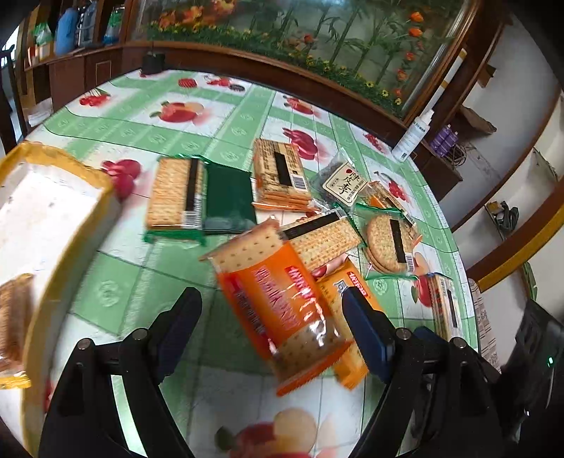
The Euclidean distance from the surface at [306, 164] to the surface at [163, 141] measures 197 mm.
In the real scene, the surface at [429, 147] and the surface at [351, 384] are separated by 1475 mm, point to point.
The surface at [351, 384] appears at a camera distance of 132 mm.
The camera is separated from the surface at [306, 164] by 298 mm.
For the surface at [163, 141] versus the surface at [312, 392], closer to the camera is the surface at [312, 392].
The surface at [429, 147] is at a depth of 1044 mm.
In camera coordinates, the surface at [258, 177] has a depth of 225 mm.
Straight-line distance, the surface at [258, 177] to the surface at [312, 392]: 208 mm.
